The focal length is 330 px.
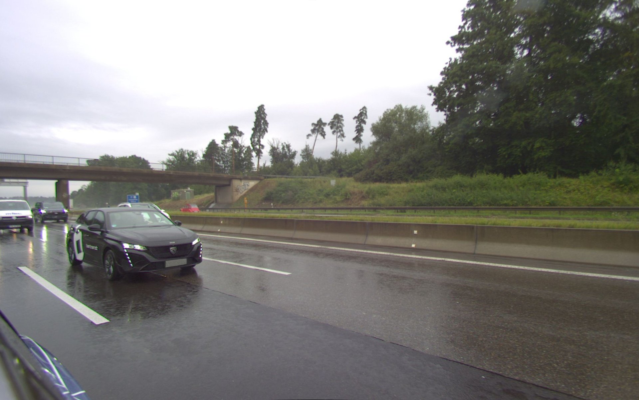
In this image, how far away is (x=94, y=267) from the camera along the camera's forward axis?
7.82 metres

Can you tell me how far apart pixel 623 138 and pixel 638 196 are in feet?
32.2

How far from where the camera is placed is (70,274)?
8.26m

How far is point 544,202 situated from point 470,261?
26.0m

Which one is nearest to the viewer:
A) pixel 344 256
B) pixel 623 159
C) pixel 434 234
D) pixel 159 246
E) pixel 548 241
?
pixel 159 246

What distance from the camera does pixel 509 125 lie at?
36043 millimetres

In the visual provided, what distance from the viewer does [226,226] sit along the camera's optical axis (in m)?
16.9

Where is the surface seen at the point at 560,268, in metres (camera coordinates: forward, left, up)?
(7.77, -5.75, -1.59)

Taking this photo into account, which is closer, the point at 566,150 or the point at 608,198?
the point at 608,198

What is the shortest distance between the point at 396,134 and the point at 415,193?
17875 mm

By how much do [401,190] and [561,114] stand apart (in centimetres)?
1758

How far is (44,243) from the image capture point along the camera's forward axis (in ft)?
46.1

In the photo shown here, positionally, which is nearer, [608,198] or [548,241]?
[548,241]

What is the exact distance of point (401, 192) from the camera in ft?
132

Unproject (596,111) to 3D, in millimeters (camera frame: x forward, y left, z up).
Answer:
(33695, -28616, 8620)

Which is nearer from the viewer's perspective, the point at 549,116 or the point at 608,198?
the point at 608,198

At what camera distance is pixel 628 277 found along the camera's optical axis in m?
6.25

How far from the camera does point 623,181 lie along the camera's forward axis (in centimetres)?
2691

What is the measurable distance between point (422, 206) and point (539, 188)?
35.7 ft

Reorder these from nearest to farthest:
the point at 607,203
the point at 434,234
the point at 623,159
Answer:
the point at 434,234
the point at 607,203
the point at 623,159

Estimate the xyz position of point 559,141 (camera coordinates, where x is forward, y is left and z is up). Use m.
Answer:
(34.83, -25.73, 5.79)

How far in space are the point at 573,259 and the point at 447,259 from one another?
2.67m

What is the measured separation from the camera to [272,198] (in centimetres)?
5457
